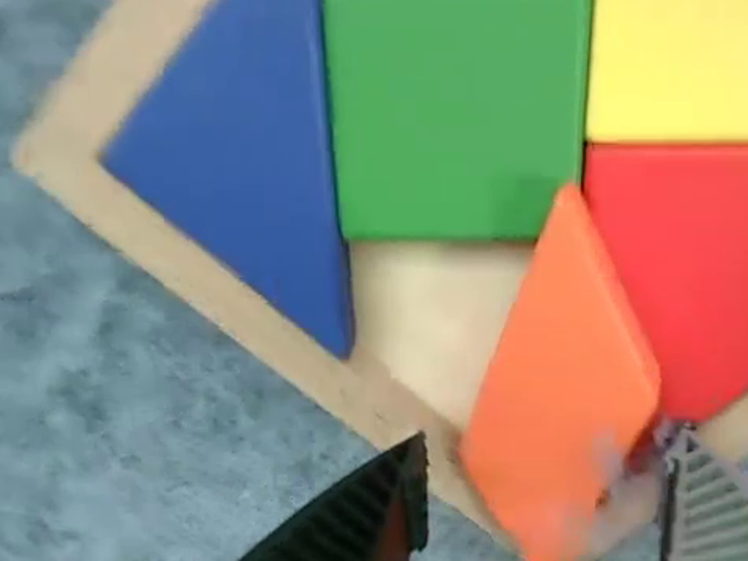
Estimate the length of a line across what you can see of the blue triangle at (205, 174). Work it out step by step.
Actual size ≈ 3.2 cm
Opposite edges: (122, 182), (332, 162)
Size in the image = √((332 − 122)² + (182 − 162)²) = 211 px
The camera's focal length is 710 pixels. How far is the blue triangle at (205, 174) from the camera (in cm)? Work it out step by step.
Depth = focal length × actual size ÷ size in the image = 710 × 3.2 ÷ 211 = 10.8 cm
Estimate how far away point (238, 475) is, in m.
0.142
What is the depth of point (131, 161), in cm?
10.4
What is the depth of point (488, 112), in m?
0.099
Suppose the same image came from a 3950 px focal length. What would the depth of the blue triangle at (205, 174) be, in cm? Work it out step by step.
Depth = focal length × actual size ÷ size in the image = 3950 × 3.2 ÷ 211 = 59.9 cm
